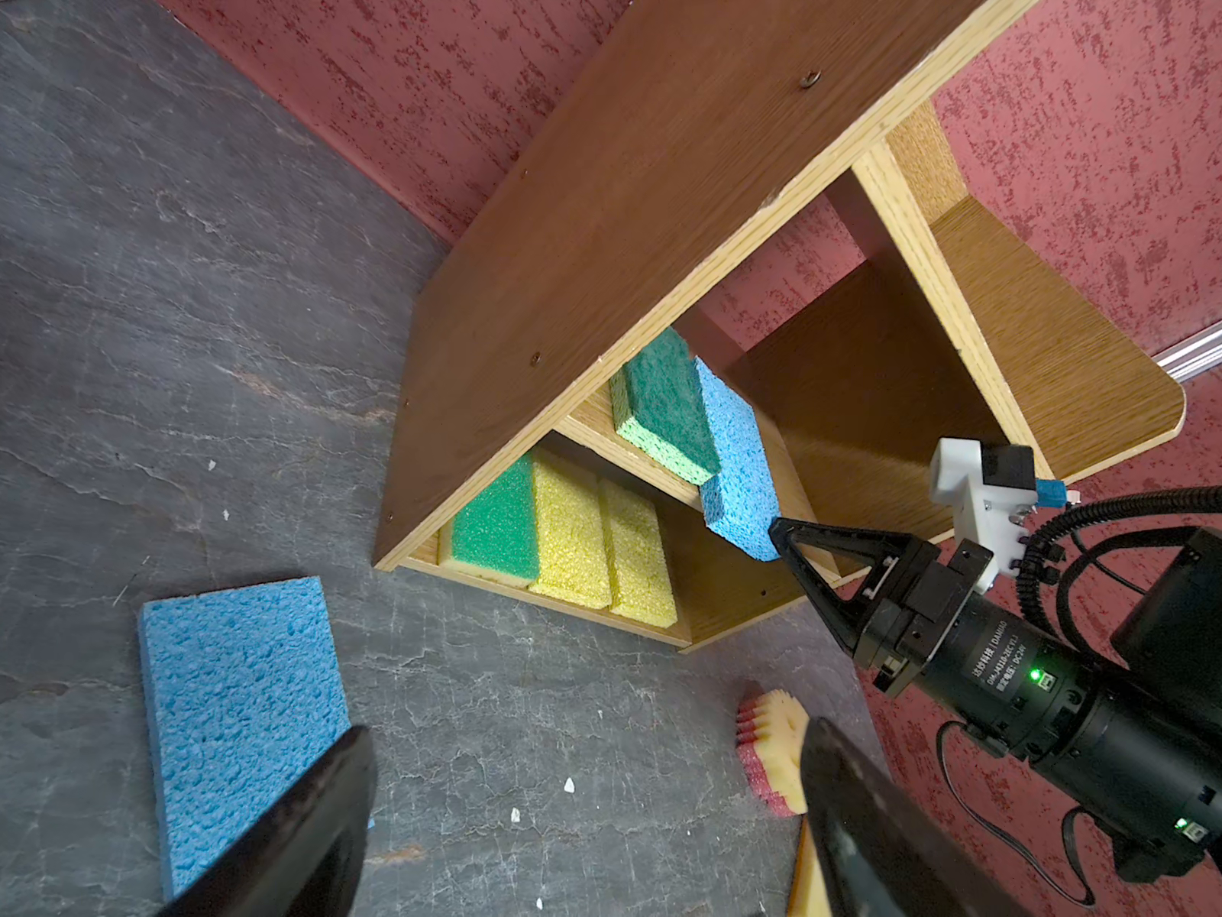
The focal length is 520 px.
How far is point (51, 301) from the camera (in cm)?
27.2
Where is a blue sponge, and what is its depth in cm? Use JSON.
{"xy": [240, 666], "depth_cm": 24.2}
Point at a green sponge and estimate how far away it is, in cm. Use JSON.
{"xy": [652, 390], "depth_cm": 28.7}
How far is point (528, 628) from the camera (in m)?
0.39
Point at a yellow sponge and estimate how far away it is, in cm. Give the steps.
Position in the image: (642, 600)
Edge pixels: (632, 492), (644, 622)
Size in pixels = √((644 - 632)² + (622 - 492)²) = 131 px
True size ≈ 12.3 cm
Distance = focal length × true size / size in pixels = 520 × 12.3 / 131 = 48.8 cm
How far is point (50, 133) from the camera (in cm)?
31.7
